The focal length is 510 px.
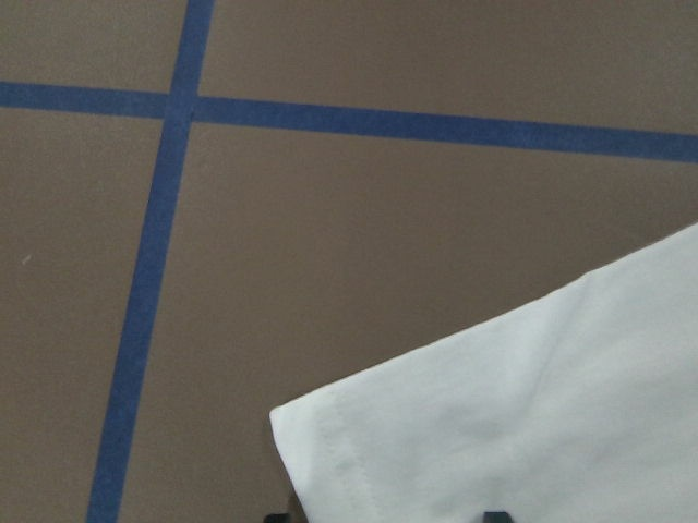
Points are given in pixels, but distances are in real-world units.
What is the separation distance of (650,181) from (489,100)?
0.190 feet

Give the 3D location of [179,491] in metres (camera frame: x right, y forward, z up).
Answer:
(-0.051, 0.151, -0.068)

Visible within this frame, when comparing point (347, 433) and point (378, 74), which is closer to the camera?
point (347, 433)

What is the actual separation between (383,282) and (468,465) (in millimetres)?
59

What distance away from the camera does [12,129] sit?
177mm

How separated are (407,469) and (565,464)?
0.04 meters

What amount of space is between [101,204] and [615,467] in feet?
0.59

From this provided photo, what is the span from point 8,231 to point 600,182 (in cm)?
19.7

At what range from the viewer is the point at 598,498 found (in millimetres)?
143

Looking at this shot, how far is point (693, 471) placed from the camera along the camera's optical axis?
0.471 ft

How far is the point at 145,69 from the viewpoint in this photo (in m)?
0.18

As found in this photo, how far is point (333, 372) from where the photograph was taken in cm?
15.6

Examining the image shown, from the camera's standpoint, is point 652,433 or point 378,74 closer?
point 652,433

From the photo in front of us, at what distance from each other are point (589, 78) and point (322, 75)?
9.1 cm

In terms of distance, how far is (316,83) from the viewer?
175 mm

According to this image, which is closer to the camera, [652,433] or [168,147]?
[652,433]

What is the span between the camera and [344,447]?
0.15 meters

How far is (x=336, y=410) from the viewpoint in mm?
153

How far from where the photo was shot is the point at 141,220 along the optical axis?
16.9cm

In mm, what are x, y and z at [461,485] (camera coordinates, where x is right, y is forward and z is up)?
(32, 146, -64)

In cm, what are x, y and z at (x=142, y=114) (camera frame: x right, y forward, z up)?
(-7.2, 17.6, 5.2)
